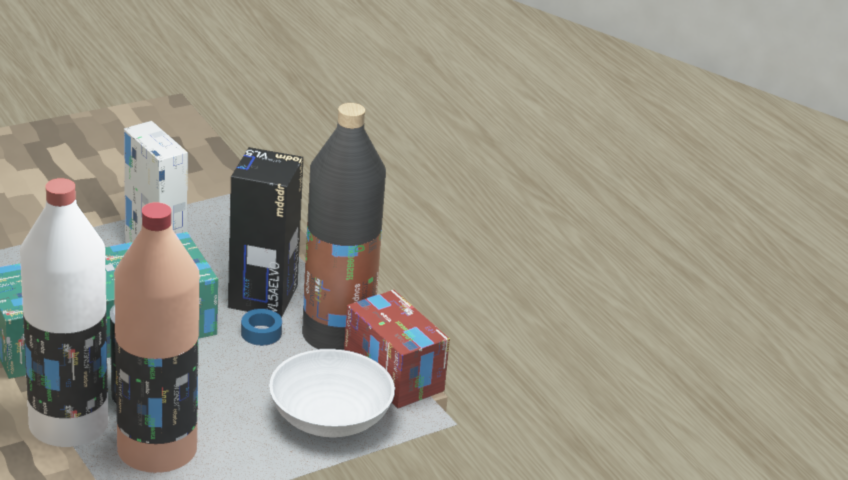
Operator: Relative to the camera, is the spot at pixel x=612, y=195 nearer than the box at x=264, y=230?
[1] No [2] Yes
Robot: 1
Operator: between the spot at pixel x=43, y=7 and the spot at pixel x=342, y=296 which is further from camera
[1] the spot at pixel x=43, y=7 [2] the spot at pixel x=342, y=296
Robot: 1
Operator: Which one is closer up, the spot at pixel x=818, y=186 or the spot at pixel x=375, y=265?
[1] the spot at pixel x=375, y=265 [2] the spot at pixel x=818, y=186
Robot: 1
